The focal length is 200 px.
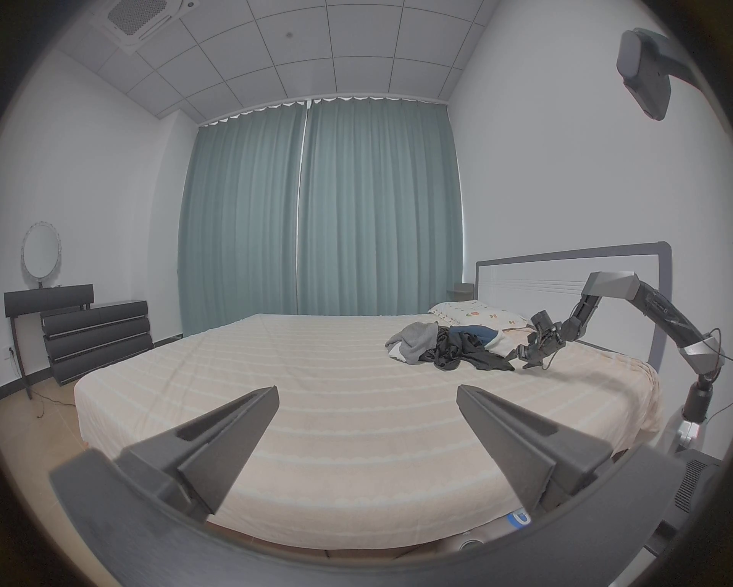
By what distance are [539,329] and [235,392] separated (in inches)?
34.19

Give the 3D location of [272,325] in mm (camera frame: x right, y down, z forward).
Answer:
(-614, 215, 1217)

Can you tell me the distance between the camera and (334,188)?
1.810m

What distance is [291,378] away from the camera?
56.1cm

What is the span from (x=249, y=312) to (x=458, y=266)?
7.303ft

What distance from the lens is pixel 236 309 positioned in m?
1.881

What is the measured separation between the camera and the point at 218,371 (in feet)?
1.795

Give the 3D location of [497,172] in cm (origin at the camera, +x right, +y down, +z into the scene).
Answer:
(102.2, -93.4, 120.4)

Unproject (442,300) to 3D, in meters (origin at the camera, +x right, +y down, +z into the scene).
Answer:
(0.810, 0.074, 1.995)

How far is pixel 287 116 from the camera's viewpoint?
1.734 metres

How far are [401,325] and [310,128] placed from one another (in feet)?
7.395

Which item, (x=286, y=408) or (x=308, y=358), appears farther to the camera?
(x=308, y=358)

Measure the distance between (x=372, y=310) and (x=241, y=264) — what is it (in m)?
1.438

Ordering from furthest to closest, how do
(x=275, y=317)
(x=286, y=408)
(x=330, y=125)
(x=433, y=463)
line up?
(x=330, y=125) > (x=275, y=317) > (x=286, y=408) > (x=433, y=463)

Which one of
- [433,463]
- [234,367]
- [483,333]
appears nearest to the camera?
[433,463]

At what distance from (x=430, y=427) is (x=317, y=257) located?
173.3 centimetres

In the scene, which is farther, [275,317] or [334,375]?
[275,317]

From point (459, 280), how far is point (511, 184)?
1080 mm

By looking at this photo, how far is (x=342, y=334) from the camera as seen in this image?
1072 millimetres

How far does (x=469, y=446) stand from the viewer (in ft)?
0.936

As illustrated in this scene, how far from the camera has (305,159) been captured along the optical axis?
177.8 cm

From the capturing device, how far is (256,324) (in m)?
1.239

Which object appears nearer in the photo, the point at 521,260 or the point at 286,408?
the point at 286,408
